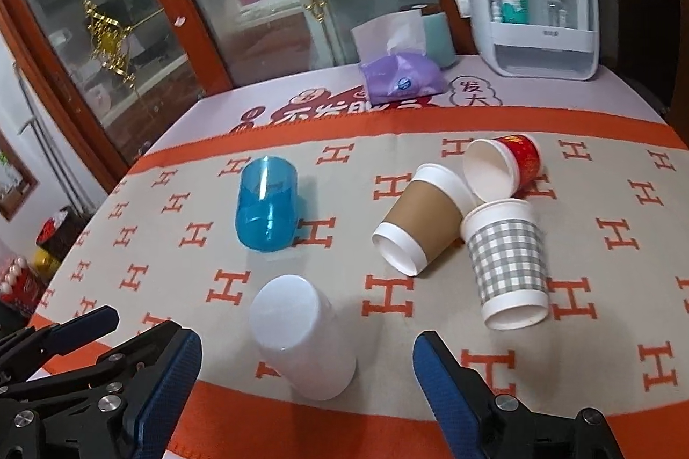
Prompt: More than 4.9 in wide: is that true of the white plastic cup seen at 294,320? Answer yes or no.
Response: no

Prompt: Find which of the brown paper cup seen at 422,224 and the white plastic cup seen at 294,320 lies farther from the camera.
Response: the brown paper cup

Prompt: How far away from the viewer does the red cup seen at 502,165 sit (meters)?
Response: 0.271 m

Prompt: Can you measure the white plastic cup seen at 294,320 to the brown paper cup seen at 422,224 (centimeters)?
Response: 13.7 cm

